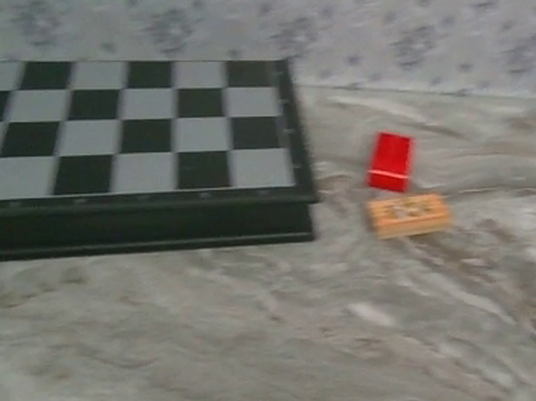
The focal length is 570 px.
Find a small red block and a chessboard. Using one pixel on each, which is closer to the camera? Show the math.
Small red block: pixel (390, 170), depth ≈ 45.6 cm
Chessboard: pixel (13, 160), depth ≈ 38.3 cm
Compare the depths: 38.3 < 45.6
Closer: chessboard
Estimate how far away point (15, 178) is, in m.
0.37
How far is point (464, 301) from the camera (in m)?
0.40
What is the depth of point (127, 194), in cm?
37.4
